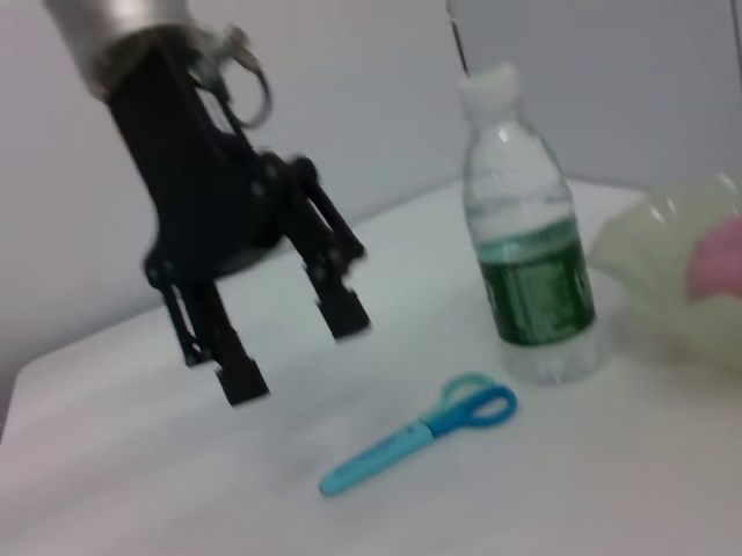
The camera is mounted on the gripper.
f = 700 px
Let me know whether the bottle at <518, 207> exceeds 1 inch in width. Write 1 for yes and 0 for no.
1
